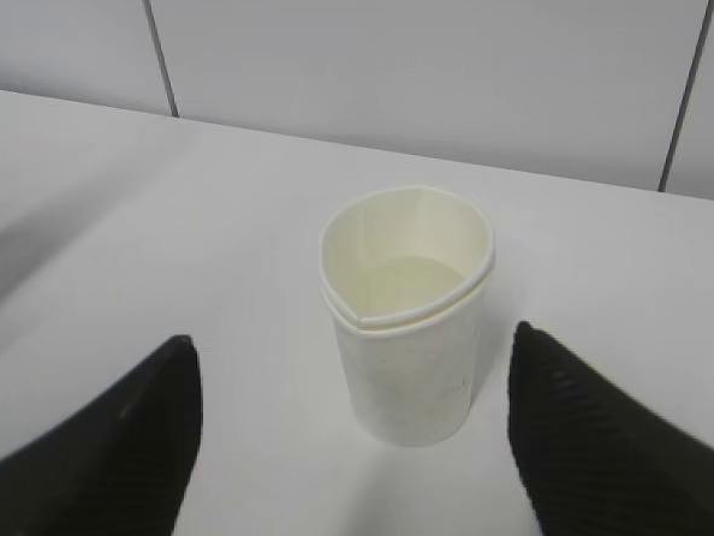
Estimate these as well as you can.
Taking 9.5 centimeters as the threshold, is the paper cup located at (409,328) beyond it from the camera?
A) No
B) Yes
B
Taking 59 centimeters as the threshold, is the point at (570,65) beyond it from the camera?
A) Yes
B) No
B
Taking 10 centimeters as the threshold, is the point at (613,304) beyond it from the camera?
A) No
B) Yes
B
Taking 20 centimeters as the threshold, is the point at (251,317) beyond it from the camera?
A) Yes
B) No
A
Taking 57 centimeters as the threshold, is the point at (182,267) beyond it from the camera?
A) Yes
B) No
B
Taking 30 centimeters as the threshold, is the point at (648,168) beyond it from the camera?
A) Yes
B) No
A
